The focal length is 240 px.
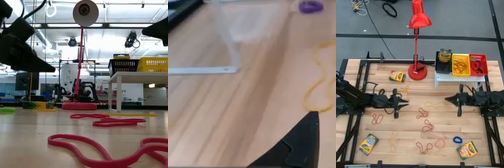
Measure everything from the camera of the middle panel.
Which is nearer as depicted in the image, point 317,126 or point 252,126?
point 317,126

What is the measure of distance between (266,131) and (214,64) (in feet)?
0.57

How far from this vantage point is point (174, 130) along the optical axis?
296 mm

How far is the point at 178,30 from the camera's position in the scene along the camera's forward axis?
1.778 feet

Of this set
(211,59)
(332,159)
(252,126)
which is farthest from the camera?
(211,59)

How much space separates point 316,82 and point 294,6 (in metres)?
0.28

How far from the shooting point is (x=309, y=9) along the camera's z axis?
46.5 cm

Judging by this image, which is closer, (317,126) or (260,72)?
(317,126)

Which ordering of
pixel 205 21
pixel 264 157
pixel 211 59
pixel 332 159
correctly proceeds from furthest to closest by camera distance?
pixel 205 21
pixel 211 59
pixel 332 159
pixel 264 157

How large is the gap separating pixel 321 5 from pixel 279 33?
122 millimetres

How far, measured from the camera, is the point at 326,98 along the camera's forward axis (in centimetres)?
26.3

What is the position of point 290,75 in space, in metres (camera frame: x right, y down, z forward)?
(0.052, -0.011, 0.316)

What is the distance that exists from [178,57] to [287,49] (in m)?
0.19

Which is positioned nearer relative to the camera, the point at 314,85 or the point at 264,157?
the point at 264,157

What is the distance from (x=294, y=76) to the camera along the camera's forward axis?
312 mm

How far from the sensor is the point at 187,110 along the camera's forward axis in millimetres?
319

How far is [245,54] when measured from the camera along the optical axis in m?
0.39

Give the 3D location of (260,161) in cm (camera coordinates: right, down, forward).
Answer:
(0.2, 2.1, 6.5)

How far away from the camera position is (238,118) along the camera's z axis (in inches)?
11.05

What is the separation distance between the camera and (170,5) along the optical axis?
1.84 meters

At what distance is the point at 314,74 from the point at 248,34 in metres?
0.19

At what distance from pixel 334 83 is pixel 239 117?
12.1 cm

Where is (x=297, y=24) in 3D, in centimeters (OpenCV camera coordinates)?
(8.5, -11.3, 43.5)
